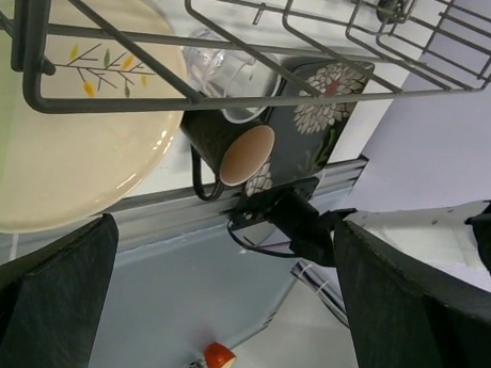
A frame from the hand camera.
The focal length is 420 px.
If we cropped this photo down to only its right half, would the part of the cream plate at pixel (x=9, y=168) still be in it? No.
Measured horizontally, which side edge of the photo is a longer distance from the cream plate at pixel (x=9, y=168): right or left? Right.
